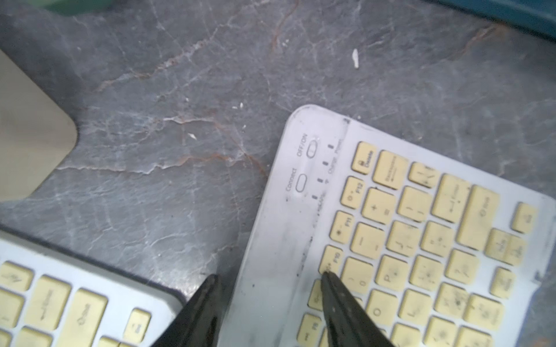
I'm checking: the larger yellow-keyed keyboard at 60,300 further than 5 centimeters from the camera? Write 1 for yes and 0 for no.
1

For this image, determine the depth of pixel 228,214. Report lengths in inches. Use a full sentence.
The camera is separated from pixel 228,214 by 3.8 inches.

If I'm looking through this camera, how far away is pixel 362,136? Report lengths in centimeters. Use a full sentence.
The camera sees pixel 362,136 at a depth of 9.5 centimeters.

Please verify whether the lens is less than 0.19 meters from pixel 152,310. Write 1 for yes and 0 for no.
1

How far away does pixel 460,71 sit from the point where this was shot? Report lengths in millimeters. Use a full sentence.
From where the picture was taken, pixel 460,71 is about 101 millimeters away.

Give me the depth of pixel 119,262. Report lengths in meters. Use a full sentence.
The distance from the camera to pixel 119,262 is 0.095 meters.

